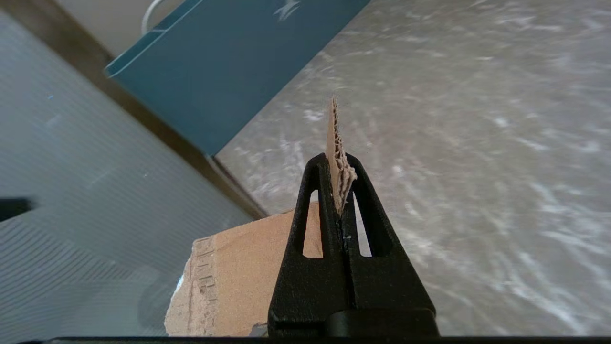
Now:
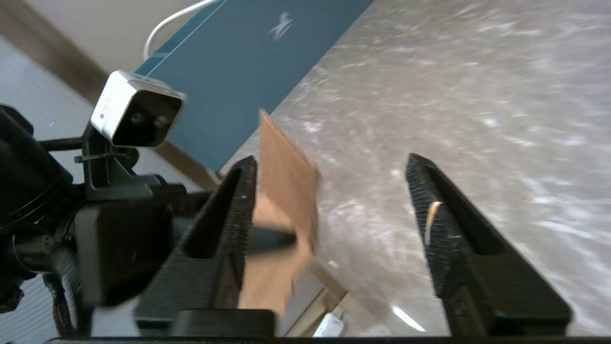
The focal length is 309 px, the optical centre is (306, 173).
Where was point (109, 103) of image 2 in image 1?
moved
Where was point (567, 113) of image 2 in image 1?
[584, 117]
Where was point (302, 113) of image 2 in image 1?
[304, 100]
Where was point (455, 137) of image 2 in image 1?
[462, 136]
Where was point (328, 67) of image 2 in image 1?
[334, 53]
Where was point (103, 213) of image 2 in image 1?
moved
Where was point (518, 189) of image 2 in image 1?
[526, 195]
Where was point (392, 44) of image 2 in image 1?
[402, 33]
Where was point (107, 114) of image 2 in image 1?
moved
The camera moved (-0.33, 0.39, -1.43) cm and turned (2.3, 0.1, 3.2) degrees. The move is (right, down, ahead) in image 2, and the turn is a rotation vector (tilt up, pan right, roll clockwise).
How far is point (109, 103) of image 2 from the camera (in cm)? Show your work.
In image 1: it moved, so can't triangulate
Estimated depth ~ 18.2 cm
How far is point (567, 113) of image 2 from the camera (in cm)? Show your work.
In image 1: (584, 117)
Lens distortion: small
With the camera's turn undone = (584, 117) rotated by (-2.3, -0.1, -3.2) degrees = (578, 115)
Shift in x = 578 - 567 = 11 px
Pixels from centre = 578 - 306 = 272 px
Depth = (focal length * move right - pixels from centre * move ahead) / shift = (309 * (-0.33) - 272 * (-1.43)) / 11 = (-101.97 - (-388.96)) / 11 = 286.99 / 11 = 26.1 cm
